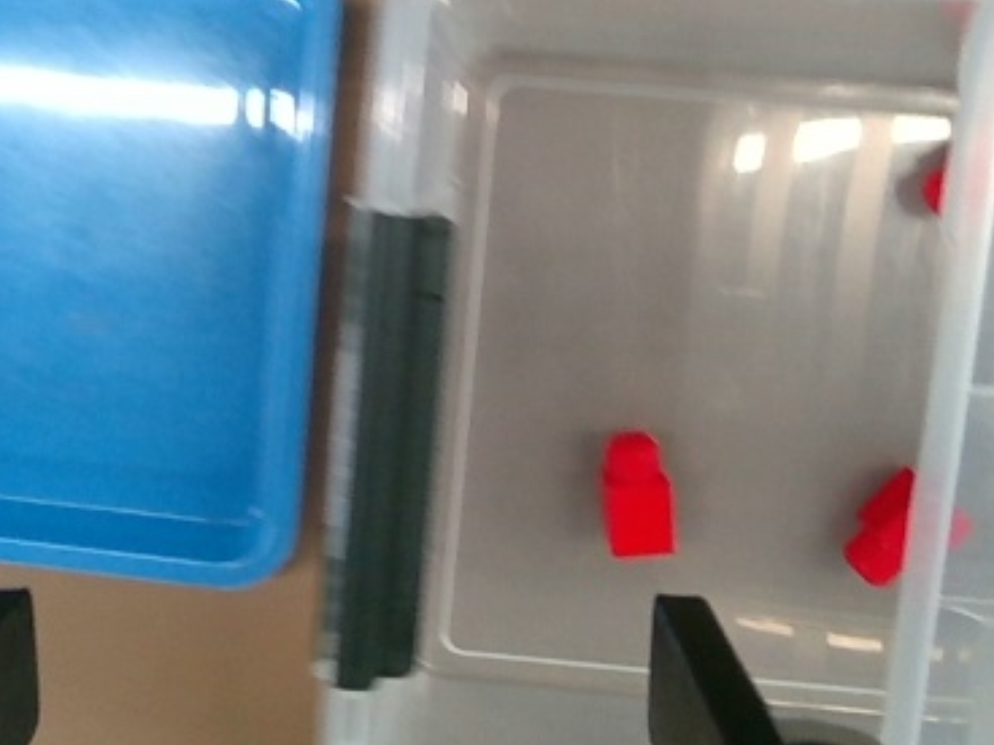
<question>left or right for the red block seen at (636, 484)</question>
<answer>Right</answer>
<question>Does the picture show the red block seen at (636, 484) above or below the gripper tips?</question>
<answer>Above</answer>
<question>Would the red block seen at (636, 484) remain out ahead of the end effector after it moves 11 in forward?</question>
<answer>Yes</answer>
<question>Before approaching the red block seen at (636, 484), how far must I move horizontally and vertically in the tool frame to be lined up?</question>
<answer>4.8 in to the right, then 3.1 in down</answer>
